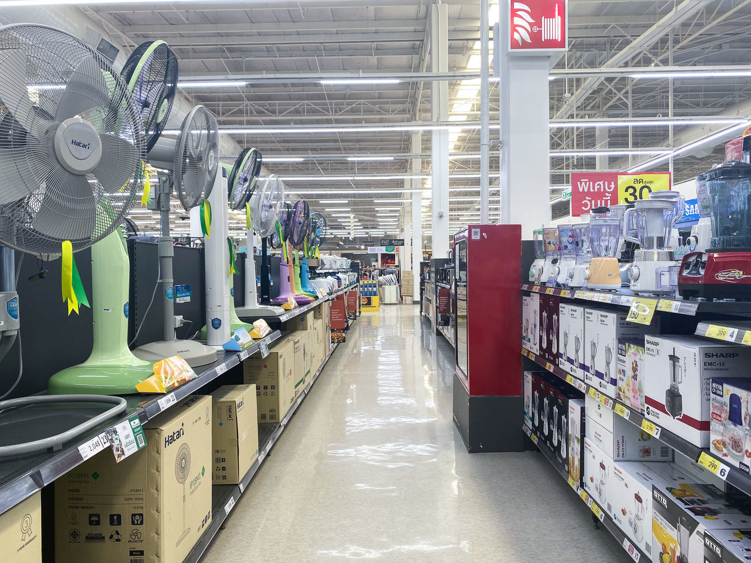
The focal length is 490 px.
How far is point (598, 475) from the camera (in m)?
2.348
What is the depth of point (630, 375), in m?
2.055
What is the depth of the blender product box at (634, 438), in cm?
220.3
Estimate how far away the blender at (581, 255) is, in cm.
291.1
